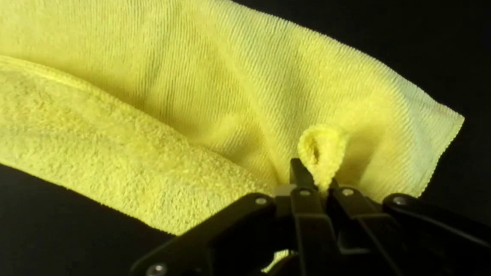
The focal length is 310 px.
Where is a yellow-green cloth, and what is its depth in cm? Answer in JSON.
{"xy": [155, 90], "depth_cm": 19.6}
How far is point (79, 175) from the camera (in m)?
0.191
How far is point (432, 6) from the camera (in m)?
0.179
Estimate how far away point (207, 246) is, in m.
0.094
